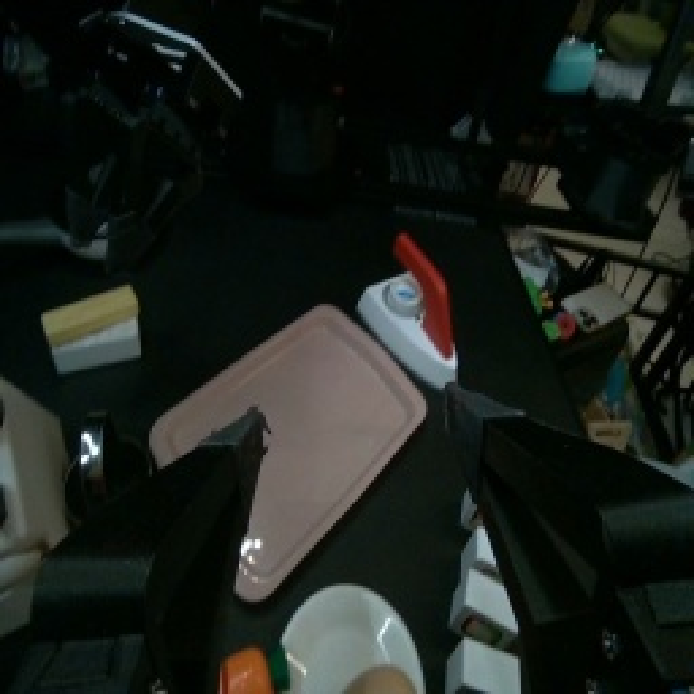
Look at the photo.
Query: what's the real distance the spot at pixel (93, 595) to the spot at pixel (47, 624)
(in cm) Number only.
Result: 0.8
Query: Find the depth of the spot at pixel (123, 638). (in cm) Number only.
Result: 6.8
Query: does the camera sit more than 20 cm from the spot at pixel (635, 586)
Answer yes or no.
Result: no
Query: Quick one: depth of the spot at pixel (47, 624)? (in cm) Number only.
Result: 6.8
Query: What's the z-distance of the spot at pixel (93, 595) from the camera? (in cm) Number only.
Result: 6.9
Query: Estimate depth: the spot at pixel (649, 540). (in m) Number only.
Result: 0.071
